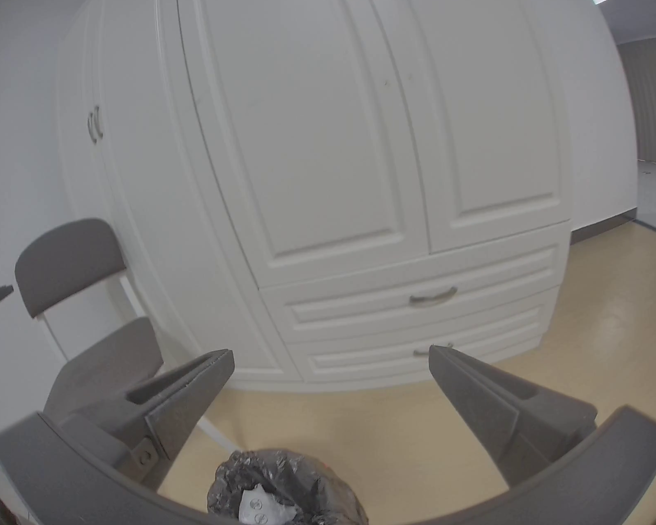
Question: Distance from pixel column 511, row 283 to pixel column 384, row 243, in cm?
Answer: They're about 34.5 centimetres apart.

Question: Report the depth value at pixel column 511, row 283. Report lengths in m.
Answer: 0.420 metres.

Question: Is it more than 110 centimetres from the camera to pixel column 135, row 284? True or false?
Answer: false

